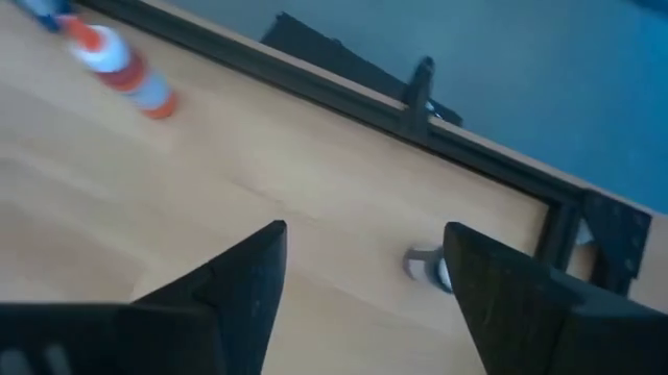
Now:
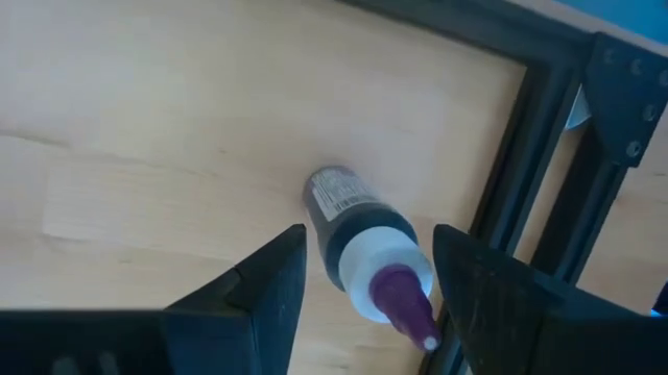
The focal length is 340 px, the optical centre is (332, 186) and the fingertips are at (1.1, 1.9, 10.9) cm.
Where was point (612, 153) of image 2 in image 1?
[614, 265]
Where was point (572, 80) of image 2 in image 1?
[575, 215]
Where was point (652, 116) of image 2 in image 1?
[637, 243]
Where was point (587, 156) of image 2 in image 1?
[597, 267]
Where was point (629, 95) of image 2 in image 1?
[617, 228]
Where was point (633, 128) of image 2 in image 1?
[626, 250]
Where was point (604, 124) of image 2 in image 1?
[605, 245]
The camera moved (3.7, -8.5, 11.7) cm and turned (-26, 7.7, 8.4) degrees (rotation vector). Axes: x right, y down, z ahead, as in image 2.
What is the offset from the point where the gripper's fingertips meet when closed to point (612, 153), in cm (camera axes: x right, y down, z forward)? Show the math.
Match in image 1: (614, 265)
Lens distortion: small
With the camera's turn undone = (614, 265) rotated by (26, -7.7, -8.4) degrees = (547, 72)
Shift in y = 72 - 153 = -81 px
Pixels from centre = 72 - 186 = -114 px
Depth = (focal length * move down - pixels from centre * move ahead) / shift = (340 * (-8.5) - (-114) * 11.7) / (-81) = (-2890 - (-1333.8)) / (-81) = -1556.2 / (-81) = 19.2 cm
Right of the camera: about 16.0 cm
Down from the camera: about -1.9 cm
Offset = (right, down, depth) - fingertips = (16.0, -1.9, 19.2) - (1.1, 1.9, 10.9) = (14.9, -3.8, 8.3) cm
Would closing now pinch that exact spot? no
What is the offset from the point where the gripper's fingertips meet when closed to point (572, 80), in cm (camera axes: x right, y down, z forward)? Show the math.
Match in image 1: (575, 215)
Lens distortion: small
With the camera's turn undone = (575, 215) rotated by (26, -7.7, -8.4) degrees = (519, 25)
Shift in y = 25 - 80 = -55 px
Pixels from centre = 25 - 186 = -161 px
Depth = (focal length * move down - pixels from centre * move ahead) / shift = (340 * (-8.5) - (-161) * 11.7) / (-55) = (-2890 - (-1883.7)) / (-55) = -1006.3 / (-55) = 18.3 cm
Right of the camera: about 13.1 cm
Down from the camera: about -5.8 cm
Offset = (right, down, depth) - fingertips = (13.1, -5.8, 18.3) - (1.1, 1.9, 10.9) = (12.0, -7.7, 7.4) cm
Would closing now pinch that exact spot? no
